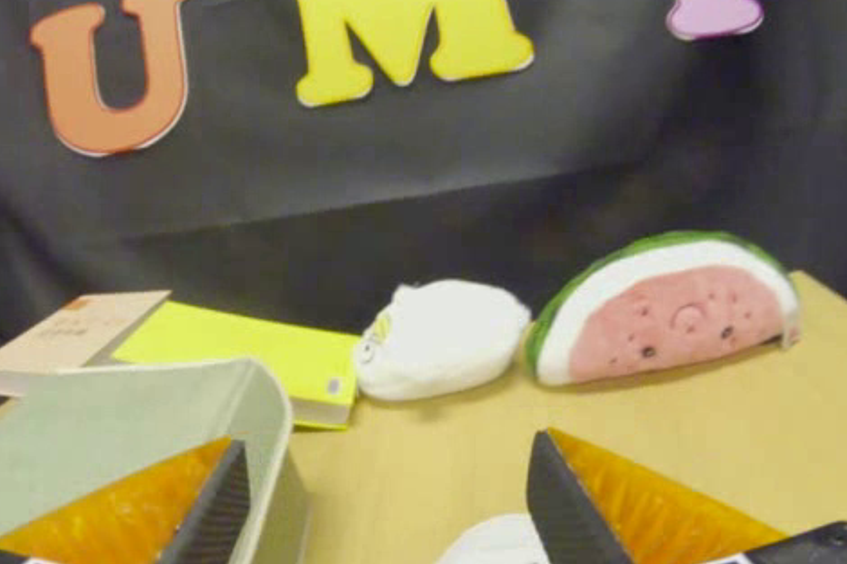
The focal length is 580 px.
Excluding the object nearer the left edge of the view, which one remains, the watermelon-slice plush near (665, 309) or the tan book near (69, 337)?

The watermelon-slice plush

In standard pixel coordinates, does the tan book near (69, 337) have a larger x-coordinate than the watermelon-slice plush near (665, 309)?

No

